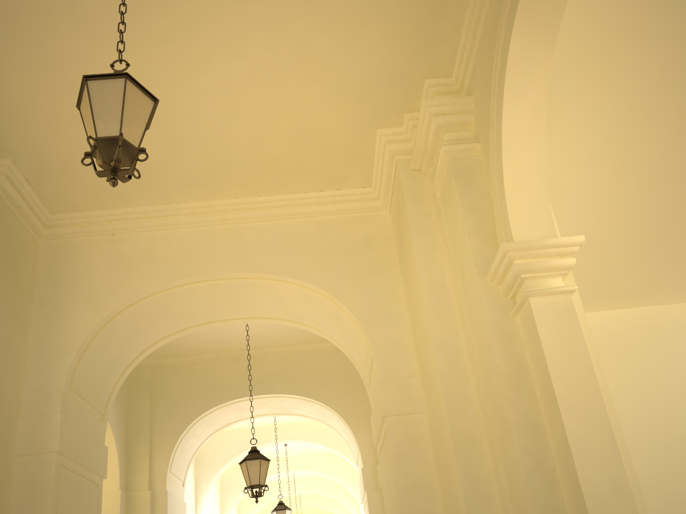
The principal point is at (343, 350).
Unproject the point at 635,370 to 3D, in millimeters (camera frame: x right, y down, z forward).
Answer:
(5828, 398, 11692)

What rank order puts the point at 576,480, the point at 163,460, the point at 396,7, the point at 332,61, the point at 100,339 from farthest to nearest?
the point at 163,460 → the point at 100,339 → the point at 332,61 → the point at 396,7 → the point at 576,480

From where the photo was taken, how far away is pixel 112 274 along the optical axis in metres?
7.25

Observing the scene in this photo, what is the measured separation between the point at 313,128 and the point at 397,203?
130cm

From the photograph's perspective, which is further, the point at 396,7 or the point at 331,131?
the point at 331,131

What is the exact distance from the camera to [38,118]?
236 inches

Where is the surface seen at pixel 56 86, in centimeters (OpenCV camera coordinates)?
(-277, -256, 567)

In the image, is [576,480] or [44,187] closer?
[576,480]

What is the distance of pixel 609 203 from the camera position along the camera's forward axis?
8715 mm

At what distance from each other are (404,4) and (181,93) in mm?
2325

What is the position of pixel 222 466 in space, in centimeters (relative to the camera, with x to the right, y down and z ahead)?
(-329, 319, 1606)

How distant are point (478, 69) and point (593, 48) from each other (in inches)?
58.7

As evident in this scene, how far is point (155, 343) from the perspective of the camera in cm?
829

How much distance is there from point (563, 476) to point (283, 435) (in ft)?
41.1

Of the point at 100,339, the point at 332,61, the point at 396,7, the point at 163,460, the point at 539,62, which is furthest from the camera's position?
the point at 163,460

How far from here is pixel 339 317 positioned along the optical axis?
7511 millimetres

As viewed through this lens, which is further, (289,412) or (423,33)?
(289,412)

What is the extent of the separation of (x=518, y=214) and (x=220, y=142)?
3.50 meters

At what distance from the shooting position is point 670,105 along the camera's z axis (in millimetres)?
7002

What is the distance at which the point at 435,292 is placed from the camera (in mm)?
6045

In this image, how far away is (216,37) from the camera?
17.7 ft

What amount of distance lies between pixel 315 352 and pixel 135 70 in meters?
6.88

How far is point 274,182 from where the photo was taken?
287 inches
